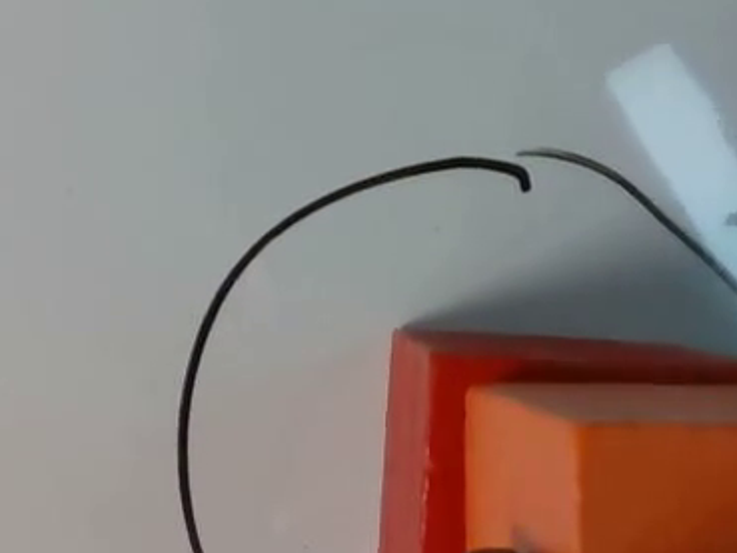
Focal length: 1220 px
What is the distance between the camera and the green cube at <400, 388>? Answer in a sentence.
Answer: I can't see the green cube here.
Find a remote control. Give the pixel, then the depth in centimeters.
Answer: I'd need a view that shows the remote control, and this one doesn't.
Compared with the red cube at <418, 530>, is pixel <268, 220> closer to the camera?
Answer: no
